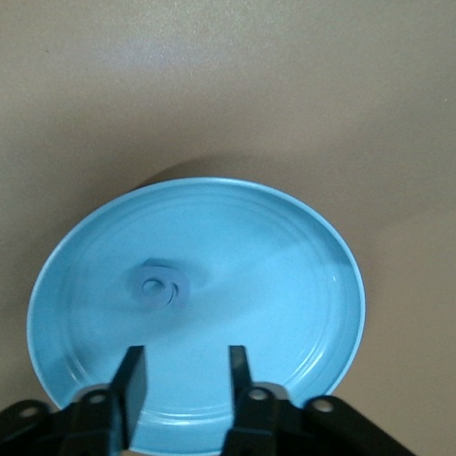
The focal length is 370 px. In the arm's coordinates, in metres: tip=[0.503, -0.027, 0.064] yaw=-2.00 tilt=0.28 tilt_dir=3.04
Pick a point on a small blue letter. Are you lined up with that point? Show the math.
Small blue letter: pixel (160, 285)
Going straight down, the gripper lands at: (182, 289)
Gap right in the picture ~ -0.013 m
Gap up in the picture ~ 0.004 m
Picture right, in the arm's axes = (cos(yaw), sin(yaw)) = (cos(-2.00), sin(-2.00)) = (-0.416, -0.909)
Picture up, in the arm's axes = (-sin(yaw), cos(yaw)) = (0.909, -0.416)
Move = gap right * picture right + gap up * picture up = -0.013 * (-0.416, -0.909) + 0.004 * (0.909, -0.416) = (0.009, 0.010) m
Goal = tip + move = (0.503, -0.027) + (0.009, 0.010) = (0.512, -0.017) m
Distance to move = sqrt(0.009**2 + 0.010**2) = 0.013 m
Lined up (within 0.02 m)? 0.013 < 0.02, so yes
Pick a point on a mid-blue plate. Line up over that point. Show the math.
Mid-blue plate: pixel (323, 237)
Going straight down, the gripper lands at: (182, 289)
Gap right in the picture ~ 0.081 m
Gap up in the picture ~ 0.034 m
Picture right, in the arm's axes = (cos(yaw), sin(yaw)) = (cos(-2.00), sin(-2.00)) = (-0.416, -0.909)
Picture up, in the arm's axes = (-sin(yaw), cos(yaw)) = (0.909, -0.416)
Move = gap right * picture right + gap up * picture up = 0.081 * (-0.416, -0.909) + 0.034 * (0.909, -0.416) = (-0.003, -0.088) m
Goal = tip + move = (0.503, -0.027) + (-0.003, -0.088) = (0.500, -0.115) m
Distance to move = sqrt((-0.003)**2 + (-0.088)**2) = 0.088 m
Lined up before moving (within 0.02 m)? 0.088 >= 0.02, so no
